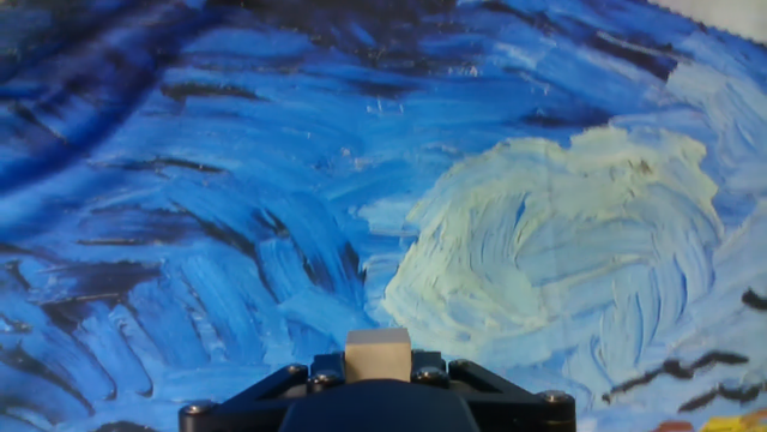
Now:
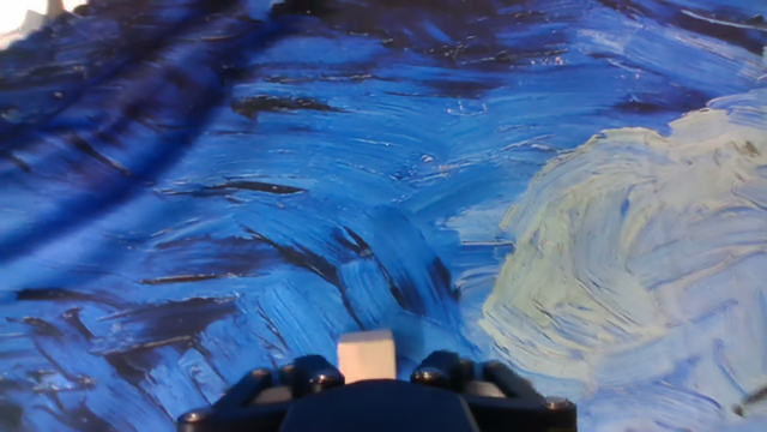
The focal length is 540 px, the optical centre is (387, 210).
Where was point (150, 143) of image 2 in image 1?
[88, 116]
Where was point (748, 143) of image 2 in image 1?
[642, 162]
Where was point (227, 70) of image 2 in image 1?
[160, 55]
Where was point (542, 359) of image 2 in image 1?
[433, 339]
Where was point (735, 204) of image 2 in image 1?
[623, 216]
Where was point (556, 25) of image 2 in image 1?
[475, 37]
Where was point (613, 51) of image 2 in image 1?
[525, 66]
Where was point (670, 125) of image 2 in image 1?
[571, 139]
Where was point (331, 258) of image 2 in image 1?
[250, 235]
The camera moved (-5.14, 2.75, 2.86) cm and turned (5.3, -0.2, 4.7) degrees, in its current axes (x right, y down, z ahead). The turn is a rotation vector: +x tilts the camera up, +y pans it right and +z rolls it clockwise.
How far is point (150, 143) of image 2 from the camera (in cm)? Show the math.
Same point in image 1: (88, 116)
Lens distortion: small
Corrected for the turn = (88, 116) rotated by (-5.3, 0.2, -4.7) degrees = (89, 191)
Disparity in x = 89 − 150 = -61 px
Pixels from centre = 89 − 387 = -298 px
Depth = (focal length × move right − pixels from centre × move ahead) / disparity = (540 × (-5.14) − (-298) × 2.86) / (-61) = (-2775.6 − (-852.28)) / (-61) = -1923.32 / (-61) = 31.5 cm
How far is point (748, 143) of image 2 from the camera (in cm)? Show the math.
Same point in image 1: (642, 162)
Lens distortion: small
Corrected for the turn = (642, 162) rotated by (-5.3, 0.2, -4.7) degrees = (640, 191)
Disparity in x = 640 − 748 = -108 px
Pixels from centre = 640 − 387 = 253 px
Depth = (focal length × move right − pixels from centre × move ahead) / disparity = (540 × (-5.14) − 253 × 2.86) / (-108) = (-2775.6 − 723.58) / (-108) = -3499.18 / (-108) = 32.4 cm
